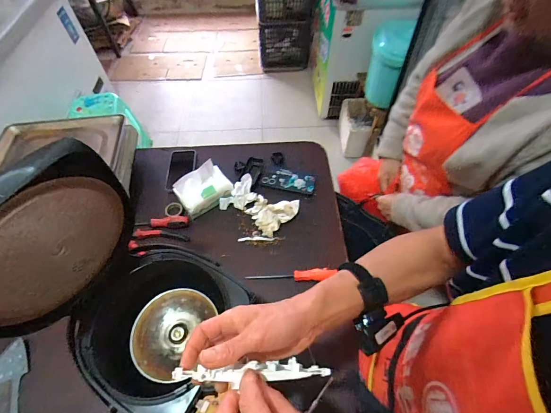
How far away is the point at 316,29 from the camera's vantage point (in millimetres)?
2242

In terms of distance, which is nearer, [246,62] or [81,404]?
[81,404]

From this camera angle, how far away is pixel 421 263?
39.9 cm

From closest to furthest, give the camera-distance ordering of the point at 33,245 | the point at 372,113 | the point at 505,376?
the point at 505,376
the point at 33,245
the point at 372,113

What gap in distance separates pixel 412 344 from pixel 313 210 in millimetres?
461

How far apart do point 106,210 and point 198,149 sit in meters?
0.512

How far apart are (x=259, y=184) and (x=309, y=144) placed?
0.237 meters

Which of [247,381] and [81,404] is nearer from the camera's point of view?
[247,381]

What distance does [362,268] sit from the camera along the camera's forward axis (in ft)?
1.312

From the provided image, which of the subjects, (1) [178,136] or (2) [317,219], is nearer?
(2) [317,219]

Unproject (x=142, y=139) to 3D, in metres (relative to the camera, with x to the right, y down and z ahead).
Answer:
(-0.844, -0.423, 1.883)

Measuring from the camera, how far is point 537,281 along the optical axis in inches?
9.43

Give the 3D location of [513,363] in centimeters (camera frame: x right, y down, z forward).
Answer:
(18.6, 12.3, 23.3)

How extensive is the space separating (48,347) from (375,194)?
2.973 feet

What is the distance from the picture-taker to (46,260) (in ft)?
1.433

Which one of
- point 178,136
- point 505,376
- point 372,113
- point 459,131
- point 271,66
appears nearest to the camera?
point 505,376

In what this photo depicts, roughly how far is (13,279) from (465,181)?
771 mm

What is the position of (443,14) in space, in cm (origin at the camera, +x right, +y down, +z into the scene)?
(70.9, -80.8, 125.3)

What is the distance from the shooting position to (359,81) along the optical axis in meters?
1.887

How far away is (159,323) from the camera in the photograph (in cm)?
62.0

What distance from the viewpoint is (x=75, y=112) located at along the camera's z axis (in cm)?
158.9

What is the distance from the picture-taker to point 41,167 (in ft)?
1.203

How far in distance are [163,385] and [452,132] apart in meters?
0.747
